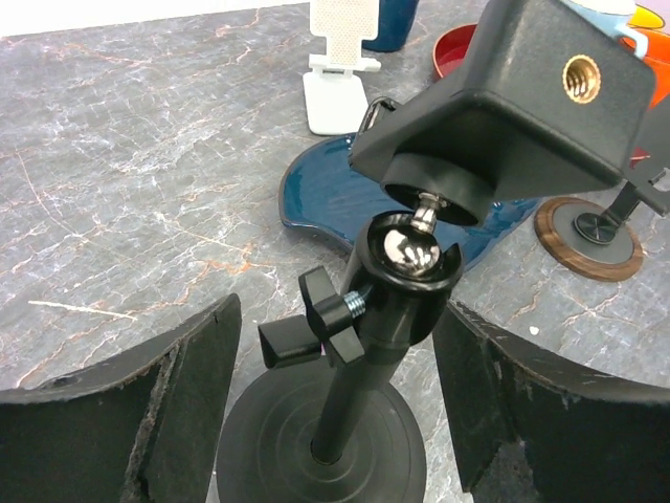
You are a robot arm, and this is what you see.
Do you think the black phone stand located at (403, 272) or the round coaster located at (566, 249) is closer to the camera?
the black phone stand
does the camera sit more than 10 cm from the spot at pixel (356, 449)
yes
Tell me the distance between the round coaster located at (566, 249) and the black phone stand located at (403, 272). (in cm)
roughly 30.2 cm
